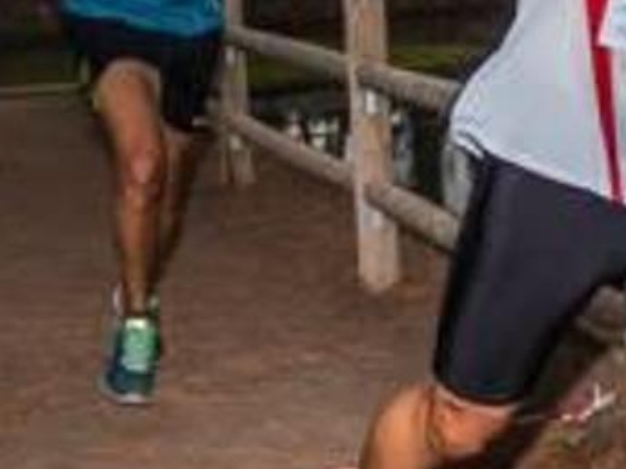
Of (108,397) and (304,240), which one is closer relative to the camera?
(108,397)

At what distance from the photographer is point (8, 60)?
32827mm

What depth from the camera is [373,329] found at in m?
8.14

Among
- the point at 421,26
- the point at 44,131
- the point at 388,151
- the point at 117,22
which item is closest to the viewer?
the point at 117,22

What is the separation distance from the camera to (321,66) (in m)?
9.01

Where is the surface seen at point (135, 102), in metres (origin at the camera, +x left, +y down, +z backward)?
(0.48, -0.36, -6.50)

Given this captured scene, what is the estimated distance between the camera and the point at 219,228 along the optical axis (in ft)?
34.1

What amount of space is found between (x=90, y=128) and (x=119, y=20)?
23.5 feet

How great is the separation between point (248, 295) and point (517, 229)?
514cm

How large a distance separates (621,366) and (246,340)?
5.85 feet

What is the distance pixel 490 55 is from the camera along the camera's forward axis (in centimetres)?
379

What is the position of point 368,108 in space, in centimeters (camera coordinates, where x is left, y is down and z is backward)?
(-19, -44, -829)

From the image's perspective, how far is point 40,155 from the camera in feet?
41.5

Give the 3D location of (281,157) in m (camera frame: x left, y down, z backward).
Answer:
(0.13, -0.33, -10.09)

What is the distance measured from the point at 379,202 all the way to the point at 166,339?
95cm

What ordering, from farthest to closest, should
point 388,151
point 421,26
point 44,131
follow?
point 421,26, point 44,131, point 388,151

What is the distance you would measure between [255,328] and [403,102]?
97 centimetres

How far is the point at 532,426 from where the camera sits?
21.4 ft

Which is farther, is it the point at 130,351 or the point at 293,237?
the point at 293,237

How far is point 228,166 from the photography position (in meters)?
11.5

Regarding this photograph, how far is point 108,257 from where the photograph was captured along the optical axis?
31.3 feet

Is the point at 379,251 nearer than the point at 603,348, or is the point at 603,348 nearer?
the point at 603,348

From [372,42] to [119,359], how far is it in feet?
6.65
